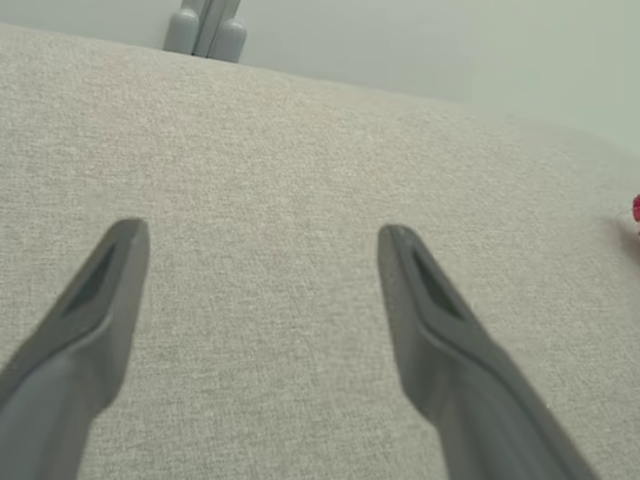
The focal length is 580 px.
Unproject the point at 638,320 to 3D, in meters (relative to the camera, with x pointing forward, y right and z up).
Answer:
(0.400, 0.206, -0.051)

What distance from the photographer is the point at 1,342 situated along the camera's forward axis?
0.652 feet

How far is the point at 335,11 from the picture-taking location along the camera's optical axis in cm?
82.3

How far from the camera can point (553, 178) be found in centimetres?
50.6

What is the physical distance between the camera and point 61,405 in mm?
68

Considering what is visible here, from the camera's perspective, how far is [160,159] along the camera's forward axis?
30.3 cm

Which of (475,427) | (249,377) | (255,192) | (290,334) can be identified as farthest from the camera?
(255,192)

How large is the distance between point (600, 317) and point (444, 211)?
11.4cm

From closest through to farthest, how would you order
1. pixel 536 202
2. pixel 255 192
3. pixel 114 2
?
1. pixel 255 192
2. pixel 536 202
3. pixel 114 2

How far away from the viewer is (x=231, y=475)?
0.683 ft

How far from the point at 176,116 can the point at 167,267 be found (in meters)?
0.125

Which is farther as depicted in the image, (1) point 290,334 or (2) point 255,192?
(2) point 255,192

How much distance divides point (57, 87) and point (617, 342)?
0.368 metres

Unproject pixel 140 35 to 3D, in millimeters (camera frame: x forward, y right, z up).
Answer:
(743, -242, 279)

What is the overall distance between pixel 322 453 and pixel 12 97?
0.790 ft

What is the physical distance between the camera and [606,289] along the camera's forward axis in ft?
1.339

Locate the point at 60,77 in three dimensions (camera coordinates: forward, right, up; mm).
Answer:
(324, -156, 99)

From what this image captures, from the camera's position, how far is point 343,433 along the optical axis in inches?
9.46

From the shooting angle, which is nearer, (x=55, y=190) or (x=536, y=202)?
(x=55, y=190)

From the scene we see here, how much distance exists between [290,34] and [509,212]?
1.726 feet

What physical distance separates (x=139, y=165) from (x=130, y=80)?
92 millimetres

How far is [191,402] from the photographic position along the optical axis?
8.60 inches

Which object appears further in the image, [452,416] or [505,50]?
[505,50]
